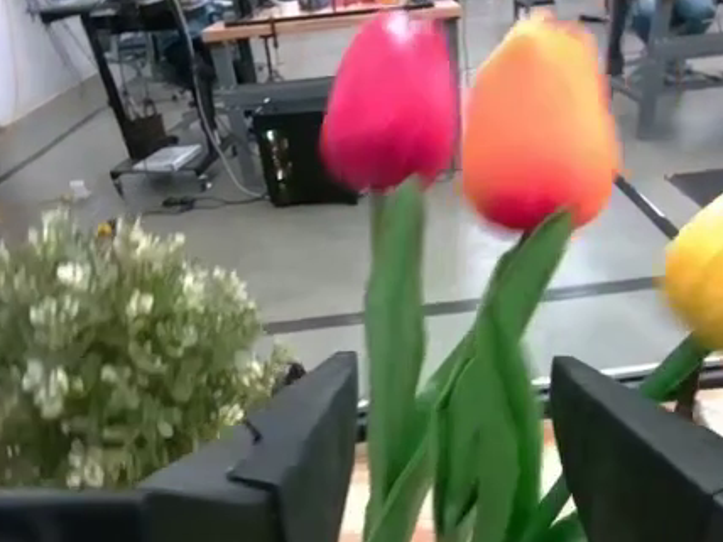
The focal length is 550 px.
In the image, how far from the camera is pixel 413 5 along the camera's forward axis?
8.610ft

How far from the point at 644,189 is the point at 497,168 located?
2767 millimetres

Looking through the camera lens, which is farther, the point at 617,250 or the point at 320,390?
the point at 617,250

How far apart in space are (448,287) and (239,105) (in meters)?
1.493

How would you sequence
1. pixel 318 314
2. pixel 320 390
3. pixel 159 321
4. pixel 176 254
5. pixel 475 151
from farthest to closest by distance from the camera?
1. pixel 318 314
2. pixel 176 254
3. pixel 159 321
4. pixel 475 151
5. pixel 320 390

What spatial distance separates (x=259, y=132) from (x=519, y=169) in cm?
275.0

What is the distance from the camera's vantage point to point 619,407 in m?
0.077

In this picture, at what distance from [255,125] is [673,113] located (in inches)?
99.40

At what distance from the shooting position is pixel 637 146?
9.629 feet

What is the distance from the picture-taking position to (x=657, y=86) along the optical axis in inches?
116.85

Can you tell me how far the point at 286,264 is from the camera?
2.366m

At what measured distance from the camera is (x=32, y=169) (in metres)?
3.658

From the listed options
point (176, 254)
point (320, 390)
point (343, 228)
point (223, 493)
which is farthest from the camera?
point (343, 228)

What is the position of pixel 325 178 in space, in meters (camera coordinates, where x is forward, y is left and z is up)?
(2.776, 0.174, 0.461)

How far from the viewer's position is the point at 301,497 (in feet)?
0.225

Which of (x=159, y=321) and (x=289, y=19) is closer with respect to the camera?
(x=159, y=321)

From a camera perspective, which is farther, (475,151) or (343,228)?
(343,228)

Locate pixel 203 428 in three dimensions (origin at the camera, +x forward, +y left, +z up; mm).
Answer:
(273, 77, -77)

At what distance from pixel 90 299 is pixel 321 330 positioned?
169.0cm

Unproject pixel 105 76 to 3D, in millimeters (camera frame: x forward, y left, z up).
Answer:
(3157, 1392, 1062)

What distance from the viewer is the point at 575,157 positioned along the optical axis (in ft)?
0.347

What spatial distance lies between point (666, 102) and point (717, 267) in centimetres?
403.4

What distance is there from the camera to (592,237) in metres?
2.222
